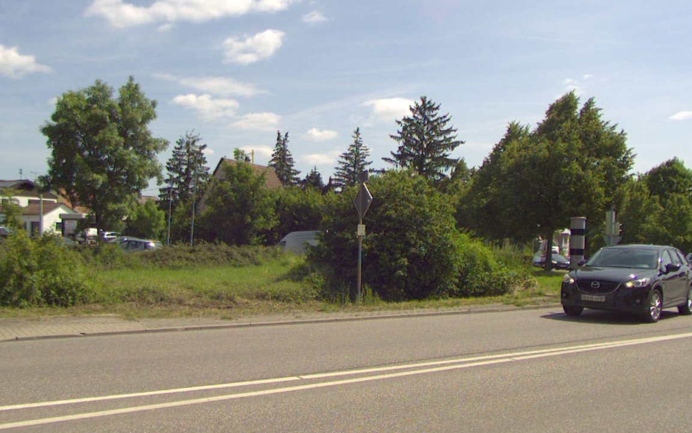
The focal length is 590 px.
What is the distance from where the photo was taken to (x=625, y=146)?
113 ft

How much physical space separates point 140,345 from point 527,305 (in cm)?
1071

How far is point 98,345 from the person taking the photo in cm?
768

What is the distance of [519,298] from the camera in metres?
16.0

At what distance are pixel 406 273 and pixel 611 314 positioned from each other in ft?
24.2

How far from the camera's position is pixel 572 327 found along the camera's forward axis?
37.8ft

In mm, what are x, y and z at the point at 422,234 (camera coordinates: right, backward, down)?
(2556, -20824, 598)

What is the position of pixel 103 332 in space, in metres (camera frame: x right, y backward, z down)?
(-3.81, -8.77, 1.75)

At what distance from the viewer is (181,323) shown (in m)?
9.79

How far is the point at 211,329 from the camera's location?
9.53 meters

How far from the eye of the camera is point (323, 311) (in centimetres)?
1210

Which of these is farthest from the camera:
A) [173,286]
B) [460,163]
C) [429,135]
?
[429,135]

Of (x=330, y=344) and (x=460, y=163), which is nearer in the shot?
(x=330, y=344)

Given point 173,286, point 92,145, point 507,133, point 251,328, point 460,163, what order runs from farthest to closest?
point 460,163
point 507,133
point 92,145
point 173,286
point 251,328

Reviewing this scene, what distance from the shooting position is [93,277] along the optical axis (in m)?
15.7

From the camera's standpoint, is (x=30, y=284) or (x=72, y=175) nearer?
(x=30, y=284)

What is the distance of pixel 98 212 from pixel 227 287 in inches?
456

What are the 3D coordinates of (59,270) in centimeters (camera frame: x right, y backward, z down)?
(-733, -1422, 130)

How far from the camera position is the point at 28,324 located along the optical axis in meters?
8.82

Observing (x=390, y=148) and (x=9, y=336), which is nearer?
(x=9, y=336)

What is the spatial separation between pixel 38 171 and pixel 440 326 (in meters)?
20.4

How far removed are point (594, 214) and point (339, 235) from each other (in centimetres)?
2031

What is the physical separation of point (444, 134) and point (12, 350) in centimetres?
6540
